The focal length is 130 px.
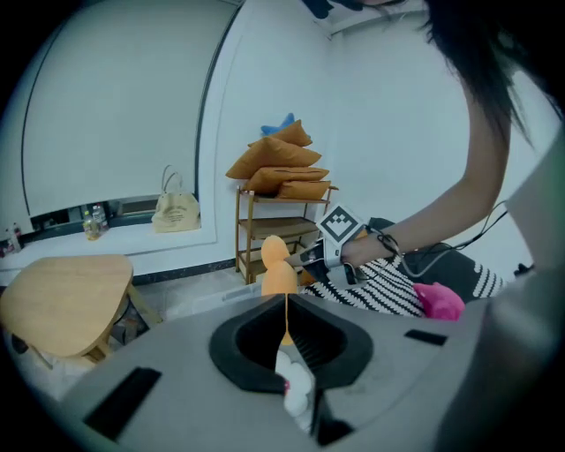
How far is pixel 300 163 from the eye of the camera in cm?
76.1

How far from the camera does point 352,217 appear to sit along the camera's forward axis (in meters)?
0.222

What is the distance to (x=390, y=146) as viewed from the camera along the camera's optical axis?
0.729 meters

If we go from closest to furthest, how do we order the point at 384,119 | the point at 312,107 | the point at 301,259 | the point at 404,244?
1. the point at 404,244
2. the point at 301,259
3. the point at 384,119
4. the point at 312,107

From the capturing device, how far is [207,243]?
908mm

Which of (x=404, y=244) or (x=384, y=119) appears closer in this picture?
(x=404, y=244)

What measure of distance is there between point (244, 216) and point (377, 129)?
4.120 ft

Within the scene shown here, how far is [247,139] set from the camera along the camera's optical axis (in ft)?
2.634

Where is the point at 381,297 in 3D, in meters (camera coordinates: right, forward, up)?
(0.450, 0.489, -0.324)

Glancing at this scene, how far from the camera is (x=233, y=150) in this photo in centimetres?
78.4

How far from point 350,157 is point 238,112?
93.0 cm

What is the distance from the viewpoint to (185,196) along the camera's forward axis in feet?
2.441

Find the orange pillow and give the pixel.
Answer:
(277, 265)

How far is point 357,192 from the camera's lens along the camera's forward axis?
1004 millimetres

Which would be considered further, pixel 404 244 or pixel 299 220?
pixel 299 220

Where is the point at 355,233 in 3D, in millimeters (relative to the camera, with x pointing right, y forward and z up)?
(128, 222, -12)

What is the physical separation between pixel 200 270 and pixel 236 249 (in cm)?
34.7

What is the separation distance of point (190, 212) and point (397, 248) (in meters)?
1.030
